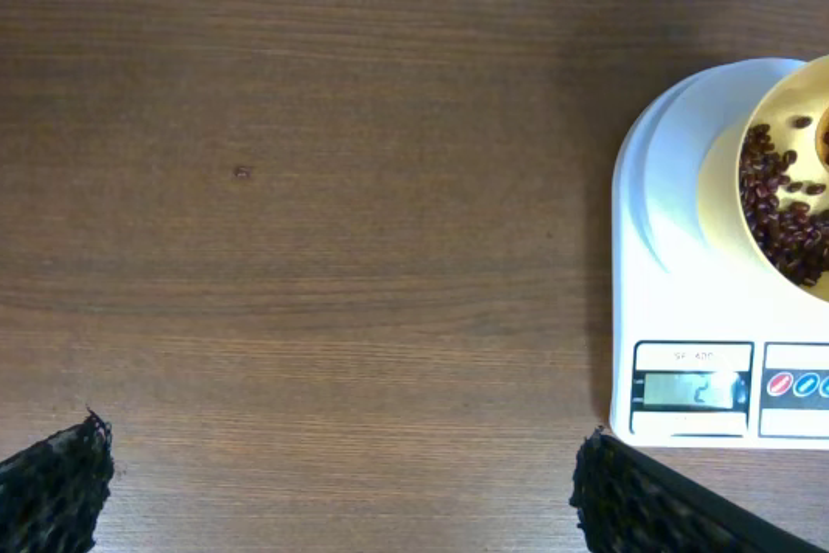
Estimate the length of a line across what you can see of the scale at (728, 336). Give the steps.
Real size ~ 21.7 cm
Edge pixels: (728, 64), (728, 446)
Size in pixels = 446 - 64 = 382 px
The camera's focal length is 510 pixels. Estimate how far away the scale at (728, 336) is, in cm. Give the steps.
Depth = focal length * real size / size in pixels = 510 * 21.7 / 382 = 29.0 cm
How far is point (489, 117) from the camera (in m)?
0.317
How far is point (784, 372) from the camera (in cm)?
28.5
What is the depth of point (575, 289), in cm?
31.0
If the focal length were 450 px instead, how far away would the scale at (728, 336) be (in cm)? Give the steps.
Depth = focal length * real size / size in pixels = 450 * 21.7 / 382 = 25.6 cm
